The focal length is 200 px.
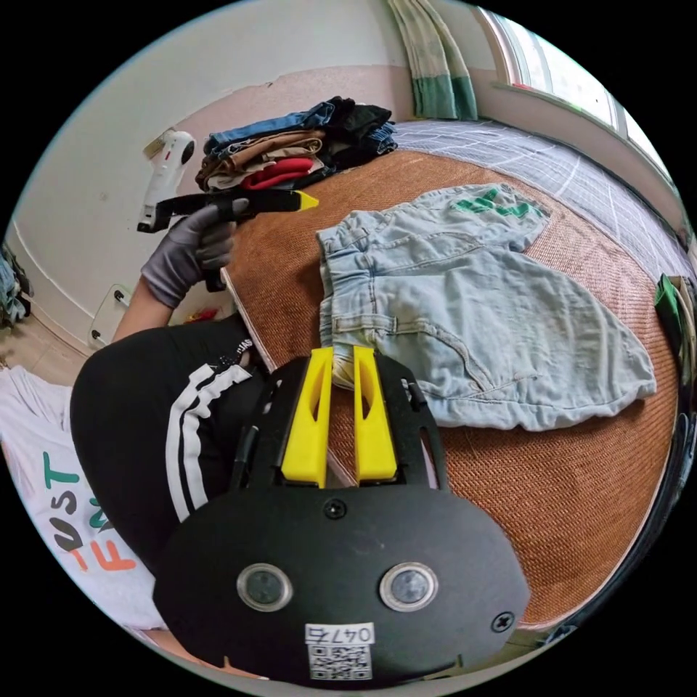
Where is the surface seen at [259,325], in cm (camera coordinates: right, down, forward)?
(-17.3, -5.4, 35.9)

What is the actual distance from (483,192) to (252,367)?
62.3 centimetres

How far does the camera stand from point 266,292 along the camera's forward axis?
0.385 m

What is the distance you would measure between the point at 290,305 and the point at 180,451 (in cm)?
28.4

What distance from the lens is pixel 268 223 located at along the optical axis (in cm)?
51.1

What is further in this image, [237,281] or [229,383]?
[237,281]

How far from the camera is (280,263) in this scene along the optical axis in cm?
41.0

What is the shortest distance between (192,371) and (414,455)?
10.83 inches

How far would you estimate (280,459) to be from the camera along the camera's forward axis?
0.062m

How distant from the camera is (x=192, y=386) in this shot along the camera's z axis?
0.204 m

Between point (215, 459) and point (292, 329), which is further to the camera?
point (292, 329)

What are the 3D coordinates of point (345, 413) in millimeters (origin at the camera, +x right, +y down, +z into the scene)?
(-7, 74, 250)

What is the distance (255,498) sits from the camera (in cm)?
4.5

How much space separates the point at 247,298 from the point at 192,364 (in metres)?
0.223

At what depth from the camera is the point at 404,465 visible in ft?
0.202

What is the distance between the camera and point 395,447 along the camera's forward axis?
6.8 centimetres

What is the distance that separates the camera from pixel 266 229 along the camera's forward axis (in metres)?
0.497

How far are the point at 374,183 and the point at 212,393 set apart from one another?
0.644 meters

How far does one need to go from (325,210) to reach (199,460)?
57.8 centimetres

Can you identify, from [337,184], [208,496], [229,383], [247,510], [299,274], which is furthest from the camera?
[337,184]

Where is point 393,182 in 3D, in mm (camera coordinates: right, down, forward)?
(118, -479, 443)

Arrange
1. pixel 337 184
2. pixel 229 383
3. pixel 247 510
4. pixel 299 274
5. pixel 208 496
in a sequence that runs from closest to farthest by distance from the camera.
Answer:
pixel 247 510 < pixel 208 496 < pixel 229 383 < pixel 299 274 < pixel 337 184

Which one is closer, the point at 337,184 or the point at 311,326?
the point at 311,326
